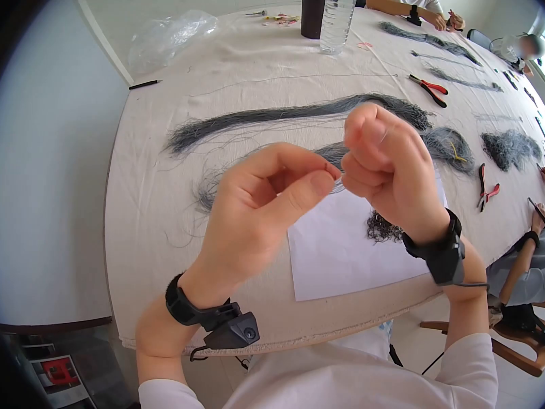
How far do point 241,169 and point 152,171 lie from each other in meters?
0.285

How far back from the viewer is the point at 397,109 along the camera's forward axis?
0.335m

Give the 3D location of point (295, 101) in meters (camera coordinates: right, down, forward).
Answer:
(0.041, -0.196, 0.358)

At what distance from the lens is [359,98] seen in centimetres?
35.0

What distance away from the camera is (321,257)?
27.9cm

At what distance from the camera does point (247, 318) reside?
0.172m

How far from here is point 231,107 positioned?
36.5 centimetres

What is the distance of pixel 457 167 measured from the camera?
29.2 cm

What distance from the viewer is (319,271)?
0.899 feet

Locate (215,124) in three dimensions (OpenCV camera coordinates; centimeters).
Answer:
(-10.6, -14.4, 34.9)

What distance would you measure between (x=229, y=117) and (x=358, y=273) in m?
0.340

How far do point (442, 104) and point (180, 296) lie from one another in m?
0.615

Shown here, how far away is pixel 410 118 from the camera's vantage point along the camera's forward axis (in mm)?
328

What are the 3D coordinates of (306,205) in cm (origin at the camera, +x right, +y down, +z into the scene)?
(2.1, 0.1, 13.2)

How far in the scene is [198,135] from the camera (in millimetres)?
345
